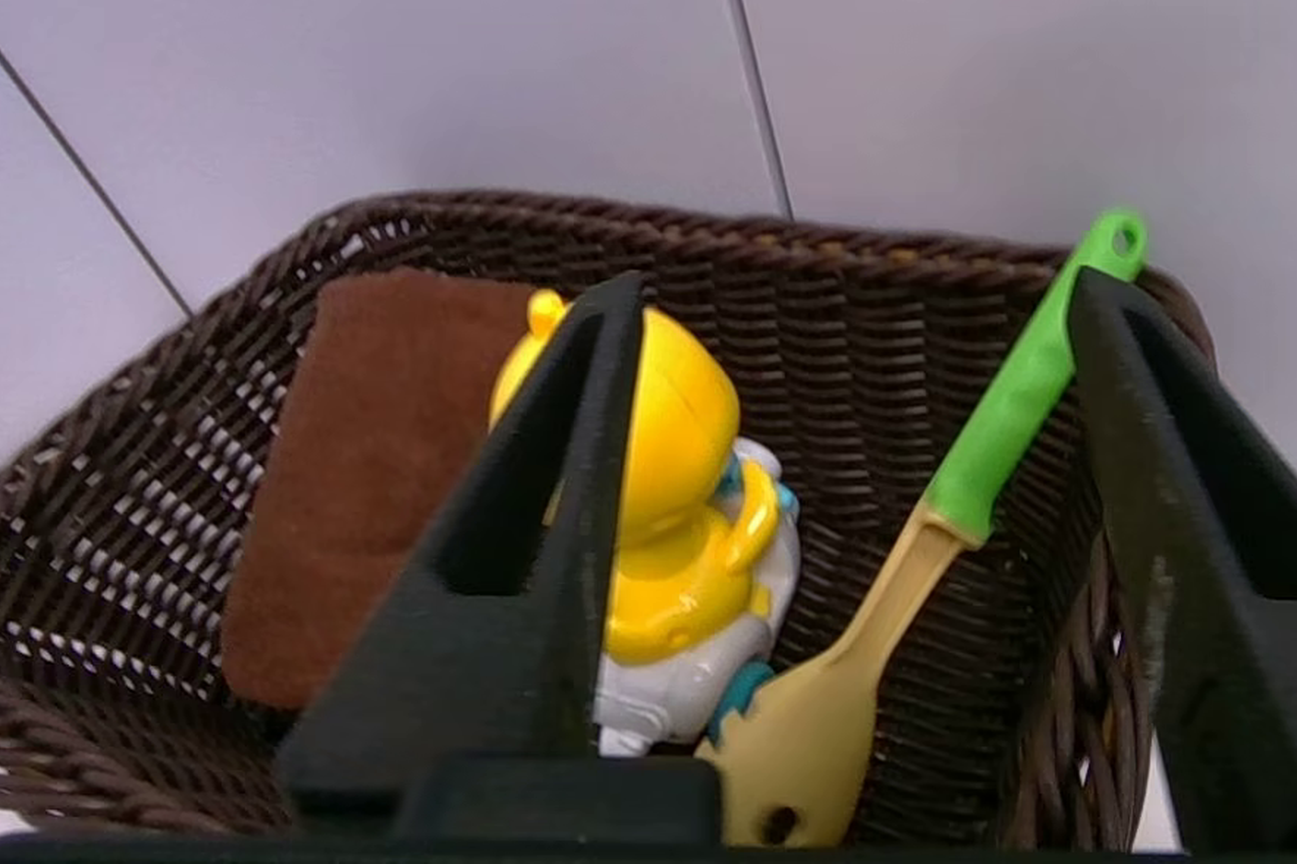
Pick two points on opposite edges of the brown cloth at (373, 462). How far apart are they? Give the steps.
Actual span ~ 13.9 cm
Endpoints: (292, 709), (435, 274)
Span in pixels = sqrt((435 - 292)**2 + (709 - 274)**2) = 458 px
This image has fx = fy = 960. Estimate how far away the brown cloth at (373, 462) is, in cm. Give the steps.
Depth = focal length * actual span / span in pixels = 960 * 13.9 / 458 = 29.1 cm
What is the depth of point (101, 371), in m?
0.49
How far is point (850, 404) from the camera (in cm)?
28.7
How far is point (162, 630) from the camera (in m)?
0.30
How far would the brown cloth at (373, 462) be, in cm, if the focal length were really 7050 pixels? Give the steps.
Depth = focal length * actual span / span in pixels = 7050 * 13.9 / 458 = 214.0 cm
